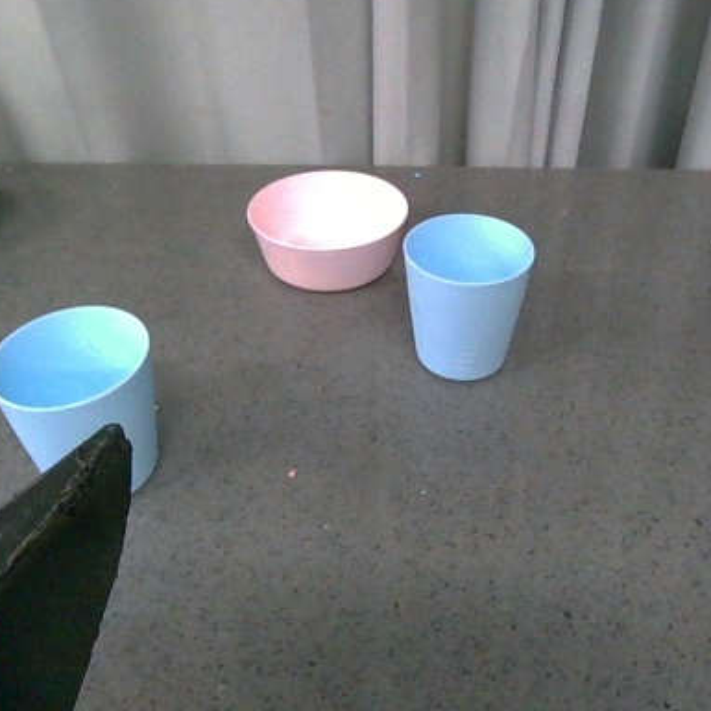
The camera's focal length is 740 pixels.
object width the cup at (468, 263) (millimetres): 66
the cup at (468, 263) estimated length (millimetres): 103
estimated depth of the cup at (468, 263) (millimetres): 475
